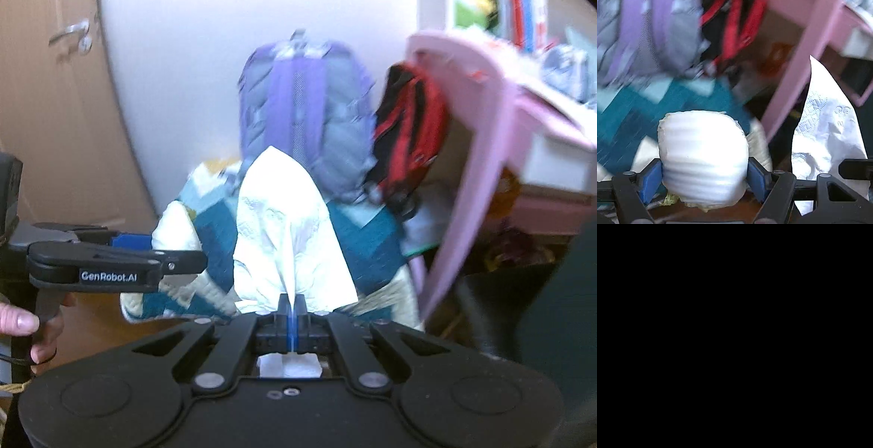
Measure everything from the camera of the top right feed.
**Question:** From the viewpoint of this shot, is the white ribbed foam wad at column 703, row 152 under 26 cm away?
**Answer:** yes

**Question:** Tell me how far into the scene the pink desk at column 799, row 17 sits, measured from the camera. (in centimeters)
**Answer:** Roughly 49.2 cm from the viewpoint.

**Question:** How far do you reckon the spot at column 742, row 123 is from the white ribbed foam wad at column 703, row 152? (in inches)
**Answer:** I'd say 16.4 in.

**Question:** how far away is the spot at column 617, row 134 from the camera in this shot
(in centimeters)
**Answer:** The camera is 38.3 cm from the spot at column 617, row 134.

